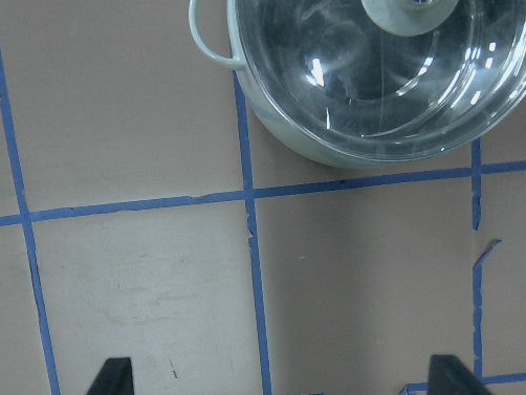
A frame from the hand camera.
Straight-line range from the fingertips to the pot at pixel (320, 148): 0.265 meters.
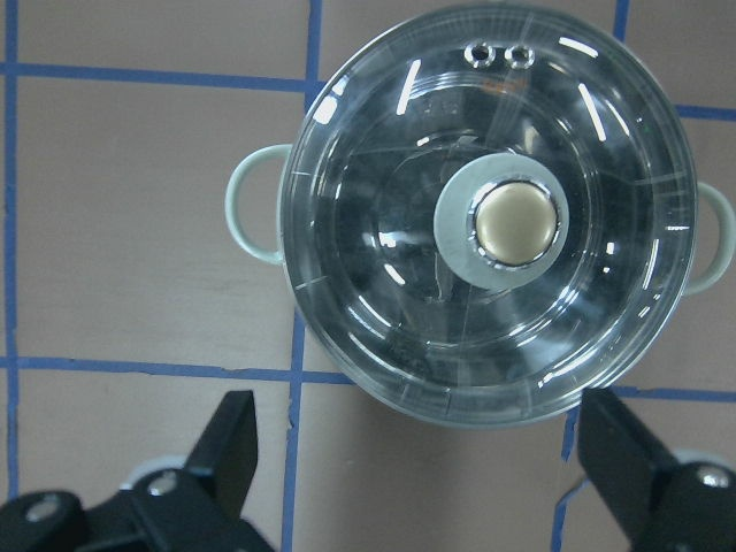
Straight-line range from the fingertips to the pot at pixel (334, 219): 0.200 meters.
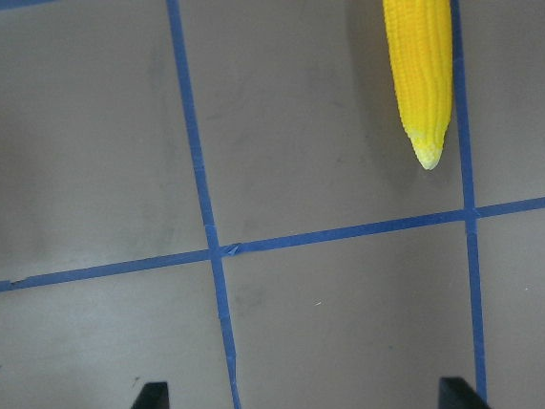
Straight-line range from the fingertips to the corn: 0.282 meters.
